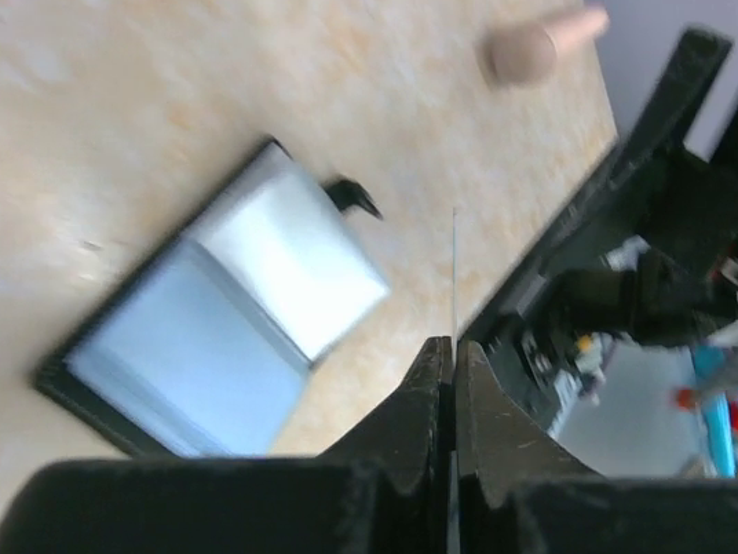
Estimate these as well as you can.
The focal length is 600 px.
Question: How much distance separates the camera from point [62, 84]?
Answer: 25.2 cm

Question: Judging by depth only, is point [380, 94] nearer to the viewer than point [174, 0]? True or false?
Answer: False

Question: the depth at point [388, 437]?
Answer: 8.5 cm

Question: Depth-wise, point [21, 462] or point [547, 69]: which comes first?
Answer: Point [21, 462]

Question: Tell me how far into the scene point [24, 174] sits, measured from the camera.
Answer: 24.0 cm

